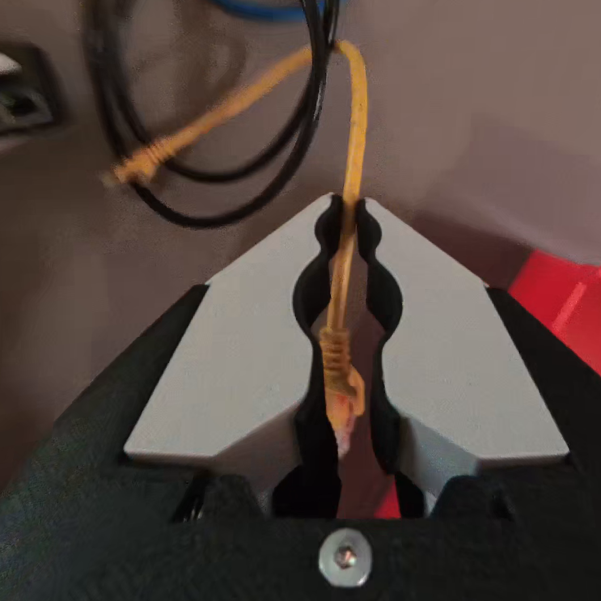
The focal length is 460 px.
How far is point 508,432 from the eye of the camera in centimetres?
6.7

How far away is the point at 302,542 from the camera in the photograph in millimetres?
56

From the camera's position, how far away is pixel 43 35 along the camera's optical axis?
260mm

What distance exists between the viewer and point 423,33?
21.5 cm

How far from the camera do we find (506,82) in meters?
0.214

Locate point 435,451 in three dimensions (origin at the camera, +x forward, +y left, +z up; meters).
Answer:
(0.069, -0.021, -0.021)

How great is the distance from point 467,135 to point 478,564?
22.3 cm

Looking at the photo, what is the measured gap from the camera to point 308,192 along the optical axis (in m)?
0.256

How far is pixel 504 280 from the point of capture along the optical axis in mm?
247

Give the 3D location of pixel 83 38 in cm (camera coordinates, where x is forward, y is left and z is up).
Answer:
(25.6, 12.0, 15.0)

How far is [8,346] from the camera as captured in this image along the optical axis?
0.332 metres

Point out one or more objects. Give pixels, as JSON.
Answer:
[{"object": "yellow ethernet cord", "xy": [354, 144]}]
